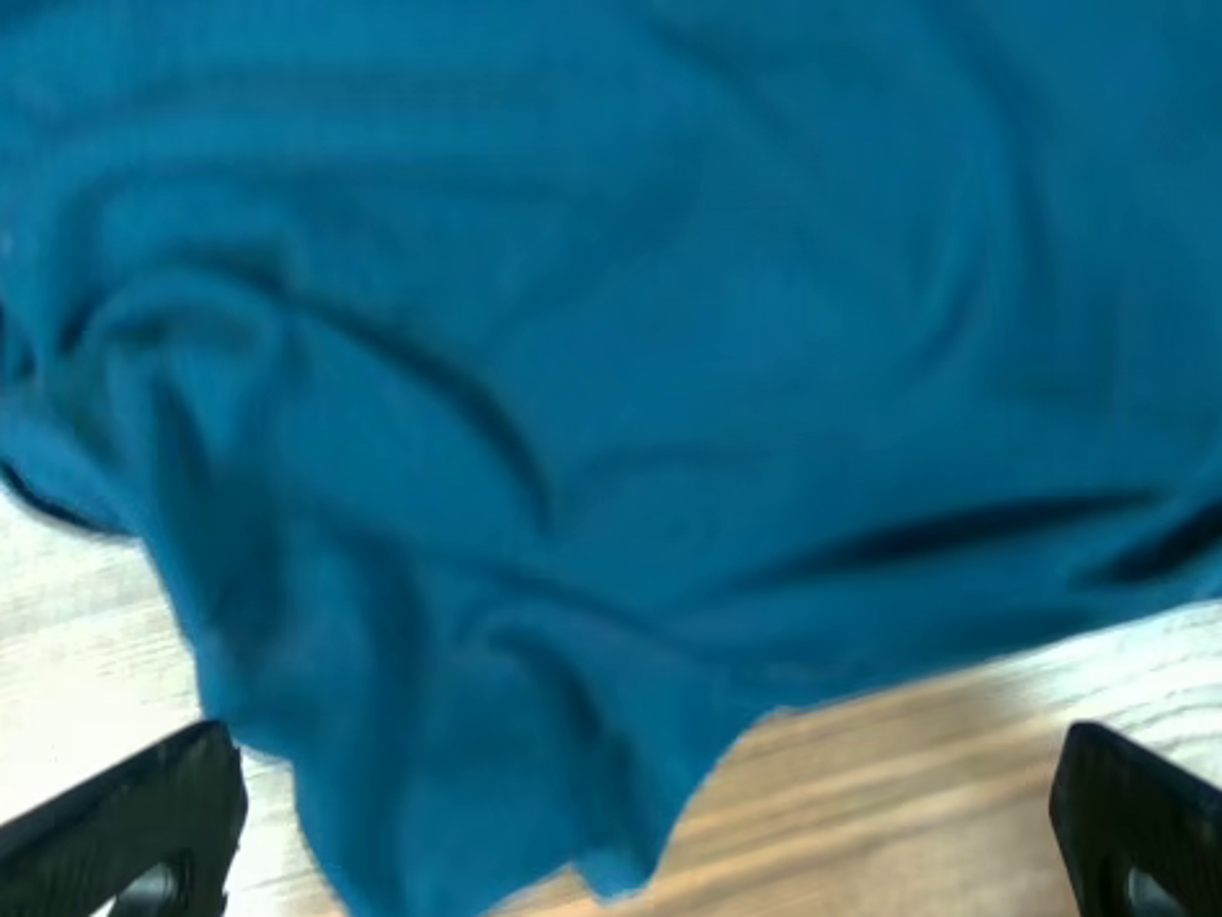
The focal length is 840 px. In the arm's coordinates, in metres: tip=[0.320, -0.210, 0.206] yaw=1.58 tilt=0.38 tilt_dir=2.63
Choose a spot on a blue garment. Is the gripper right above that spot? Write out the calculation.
Blue garment: pixel (662, 365)
Where the gripper would land: (538, 484)
Gap right in the image: about 0.045 m
Gap up in the image: about 0.044 m
Image right, in the arm's axes = (cos(yaw), sin(yaw)) = (cos(1.58), sin(1.58)) = (-0.009, 1.000)
Image up, in the arm's axes = (-sin(yaw), cos(yaw)) = (-1.000, -0.009)
Move = gap right * image right + gap up * image up = 0.045 * (-0.009, 1.000) + 0.044 * (-1.000, -0.009) = (-0.044, 0.045) m
Target = tip + move = (0.320, -0.210) + (-0.044, 0.045) = (0.276, -0.165) m
Distance to move = sqrt((-0.044)^2 + 0.045^2) = 0.063 m
Lined up (within 0.02 m)? 0.063 >= 0.02, so no
